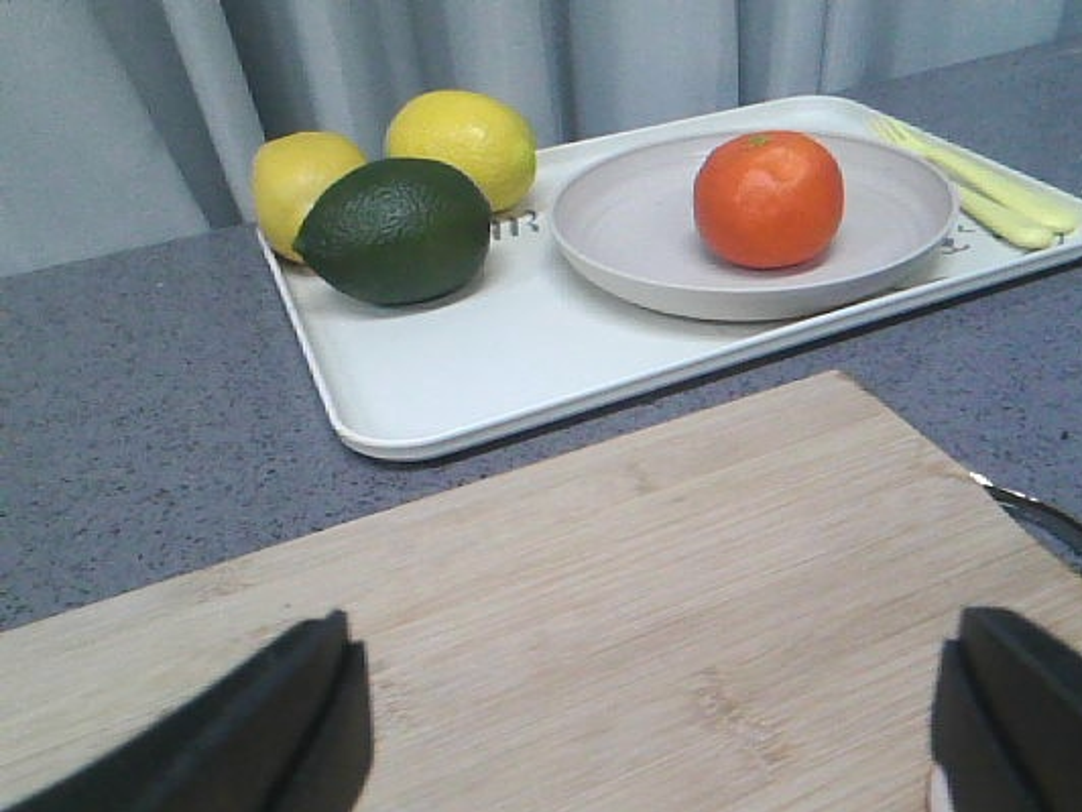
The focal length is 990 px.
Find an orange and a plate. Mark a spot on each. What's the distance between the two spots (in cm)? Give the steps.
Orange: at (769, 188), depth ≈ 44.0 cm
Plate: at (621, 218), depth ≈ 54.3 cm
Gap across the image ≈ 6.9 cm
Depth gap = 54.3 - 44.0 = 10.3 cm
Total distance = √(gap across the image² + depth gap²) = √(6.9² + 10.3²) = 12.4 cm
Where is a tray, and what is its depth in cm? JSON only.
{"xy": [531, 351], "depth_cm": 43.3}
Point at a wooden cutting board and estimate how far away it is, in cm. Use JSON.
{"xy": [653, 642], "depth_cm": 28.0}
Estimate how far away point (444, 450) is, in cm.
37.1
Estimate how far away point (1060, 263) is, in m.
0.468
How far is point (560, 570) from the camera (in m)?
0.305
